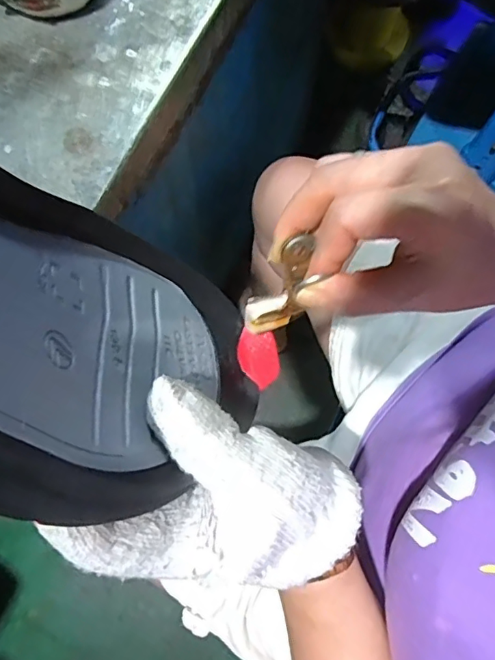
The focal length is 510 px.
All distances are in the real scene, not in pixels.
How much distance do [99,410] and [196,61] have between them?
1.094 feet

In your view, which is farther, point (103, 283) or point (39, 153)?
point (39, 153)

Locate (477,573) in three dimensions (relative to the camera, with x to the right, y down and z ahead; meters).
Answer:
(0.097, 0.103, 0.215)

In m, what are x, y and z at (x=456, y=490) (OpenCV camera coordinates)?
(0.101, 0.078, 0.248)

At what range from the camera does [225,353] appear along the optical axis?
269mm

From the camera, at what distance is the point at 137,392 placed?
0.21 m

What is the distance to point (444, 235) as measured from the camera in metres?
0.21

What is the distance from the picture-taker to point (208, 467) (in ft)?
0.64

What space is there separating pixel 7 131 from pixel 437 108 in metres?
0.92

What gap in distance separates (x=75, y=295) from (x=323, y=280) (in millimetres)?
105

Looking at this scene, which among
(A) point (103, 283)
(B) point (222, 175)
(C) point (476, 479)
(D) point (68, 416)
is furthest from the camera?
(B) point (222, 175)

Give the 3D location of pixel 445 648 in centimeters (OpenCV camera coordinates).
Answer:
(8.0, 12.9, 20.7)

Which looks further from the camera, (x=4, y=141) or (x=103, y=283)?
(x=4, y=141)

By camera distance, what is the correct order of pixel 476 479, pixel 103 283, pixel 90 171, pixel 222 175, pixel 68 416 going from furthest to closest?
pixel 222 175 → pixel 90 171 → pixel 476 479 → pixel 103 283 → pixel 68 416

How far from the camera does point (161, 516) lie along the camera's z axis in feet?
0.64

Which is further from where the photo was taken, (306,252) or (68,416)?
(306,252)

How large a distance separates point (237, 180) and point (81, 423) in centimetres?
60.6

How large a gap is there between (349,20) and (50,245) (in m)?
1.14

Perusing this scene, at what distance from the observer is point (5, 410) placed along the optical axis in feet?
0.45

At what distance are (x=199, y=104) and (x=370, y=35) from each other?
825 millimetres

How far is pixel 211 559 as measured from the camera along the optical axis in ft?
0.65

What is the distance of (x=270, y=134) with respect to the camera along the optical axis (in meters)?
0.72

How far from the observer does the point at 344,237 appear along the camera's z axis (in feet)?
0.72
